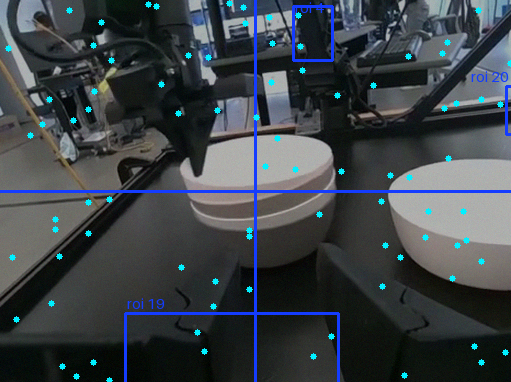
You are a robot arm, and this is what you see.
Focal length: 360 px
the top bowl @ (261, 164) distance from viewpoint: 41 centimetres
